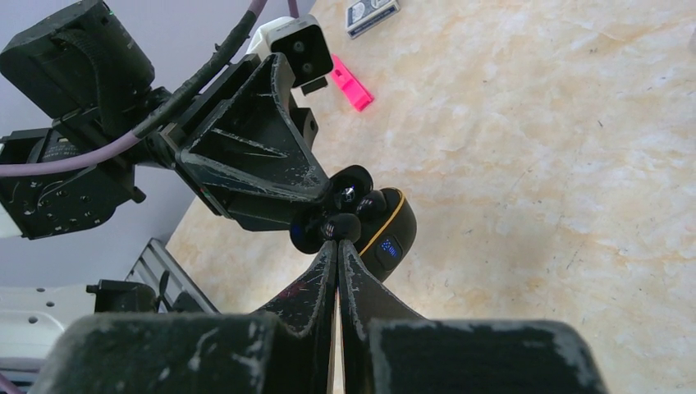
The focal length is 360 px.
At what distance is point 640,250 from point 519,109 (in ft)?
0.552

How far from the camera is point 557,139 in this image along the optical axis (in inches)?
12.58

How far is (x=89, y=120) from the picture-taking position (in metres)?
0.227

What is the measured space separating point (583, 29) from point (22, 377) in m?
0.636

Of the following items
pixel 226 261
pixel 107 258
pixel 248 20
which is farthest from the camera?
pixel 107 258

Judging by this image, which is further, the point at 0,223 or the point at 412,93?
the point at 412,93

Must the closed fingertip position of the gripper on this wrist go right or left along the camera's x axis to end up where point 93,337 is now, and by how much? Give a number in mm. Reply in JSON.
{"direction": "left", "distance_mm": 20}

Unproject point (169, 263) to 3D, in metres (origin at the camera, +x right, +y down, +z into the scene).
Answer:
(-0.314, 0.112, 0.620)

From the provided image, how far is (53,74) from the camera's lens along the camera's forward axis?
206mm

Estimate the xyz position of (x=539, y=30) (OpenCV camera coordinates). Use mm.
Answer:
(208, -183, 381)

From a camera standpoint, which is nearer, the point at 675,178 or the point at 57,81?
the point at 57,81

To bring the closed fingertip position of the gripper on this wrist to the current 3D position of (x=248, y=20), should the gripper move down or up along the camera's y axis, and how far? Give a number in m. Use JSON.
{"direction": "up", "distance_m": 0.119}

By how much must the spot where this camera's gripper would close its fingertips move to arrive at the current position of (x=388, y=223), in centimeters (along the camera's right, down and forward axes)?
(2.3, -0.9, 1.7)

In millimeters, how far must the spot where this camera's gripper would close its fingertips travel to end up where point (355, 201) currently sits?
33

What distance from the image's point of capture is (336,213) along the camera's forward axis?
0.569ft

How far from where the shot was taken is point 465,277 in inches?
12.44

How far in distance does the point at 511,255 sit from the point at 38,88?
1.171 feet

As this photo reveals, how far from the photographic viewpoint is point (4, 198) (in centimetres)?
23.6

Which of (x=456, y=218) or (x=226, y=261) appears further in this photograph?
(x=226, y=261)

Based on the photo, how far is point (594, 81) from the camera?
32.2 centimetres

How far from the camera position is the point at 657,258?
244mm

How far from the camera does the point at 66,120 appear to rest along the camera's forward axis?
22.4cm

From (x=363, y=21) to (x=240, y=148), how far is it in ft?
1.481

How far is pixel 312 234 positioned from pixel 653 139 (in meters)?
0.285

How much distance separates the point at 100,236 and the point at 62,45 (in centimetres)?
54.9

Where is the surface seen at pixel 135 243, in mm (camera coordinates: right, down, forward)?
(-415, 86, 688)

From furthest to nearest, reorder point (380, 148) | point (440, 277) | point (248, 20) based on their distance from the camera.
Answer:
point (380, 148) → point (440, 277) → point (248, 20)
